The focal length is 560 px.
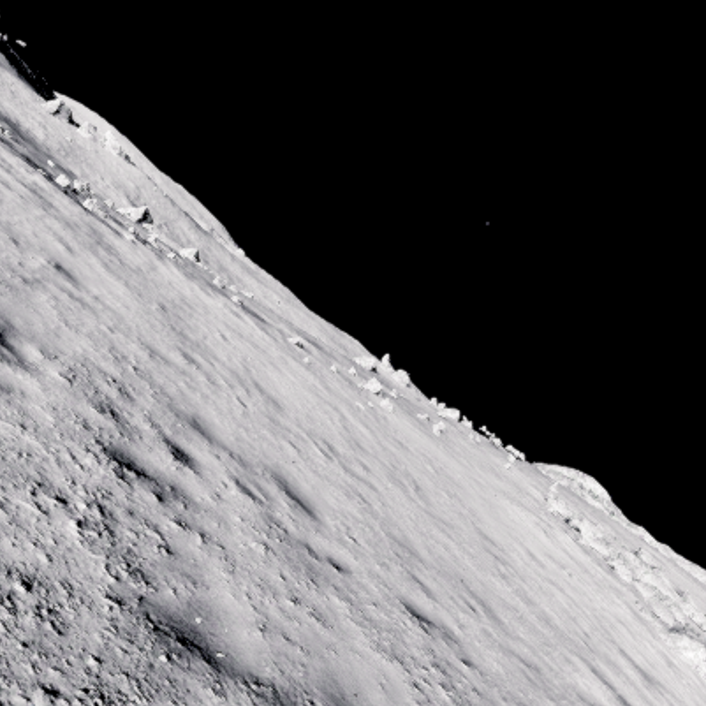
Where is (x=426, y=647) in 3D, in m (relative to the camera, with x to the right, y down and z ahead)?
(0.91, 3.62, 6.45)

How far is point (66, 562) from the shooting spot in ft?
12.9

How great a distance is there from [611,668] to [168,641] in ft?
36.1

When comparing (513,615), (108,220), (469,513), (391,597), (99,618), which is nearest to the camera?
(99,618)

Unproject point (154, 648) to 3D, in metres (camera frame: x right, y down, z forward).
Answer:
(-1.30, 1.97, 3.71)

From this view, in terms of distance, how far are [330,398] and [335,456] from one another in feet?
13.9

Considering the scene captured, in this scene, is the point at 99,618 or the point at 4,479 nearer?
the point at 99,618

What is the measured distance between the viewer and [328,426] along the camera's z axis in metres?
12.9

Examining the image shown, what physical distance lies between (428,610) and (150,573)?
14.7ft

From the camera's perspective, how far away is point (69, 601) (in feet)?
11.9

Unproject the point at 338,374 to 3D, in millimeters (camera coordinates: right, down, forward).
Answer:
(-388, 866, 20134)

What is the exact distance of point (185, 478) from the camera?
630 cm

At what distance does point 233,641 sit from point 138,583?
84 cm

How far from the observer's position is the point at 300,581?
19.3ft

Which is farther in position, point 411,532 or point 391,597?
point 411,532

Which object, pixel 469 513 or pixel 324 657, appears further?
pixel 469 513

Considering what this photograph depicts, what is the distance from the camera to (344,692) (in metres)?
4.59

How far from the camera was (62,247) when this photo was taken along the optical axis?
11640mm

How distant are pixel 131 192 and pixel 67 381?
8067 cm

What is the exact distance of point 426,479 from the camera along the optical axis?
14.6 m

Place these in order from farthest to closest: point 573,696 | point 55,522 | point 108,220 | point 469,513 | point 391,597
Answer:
1. point 108,220
2. point 469,513
3. point 573,696
4. point 391,597
5. point 55,522

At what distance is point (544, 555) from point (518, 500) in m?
3.83

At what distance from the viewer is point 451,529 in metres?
12.1
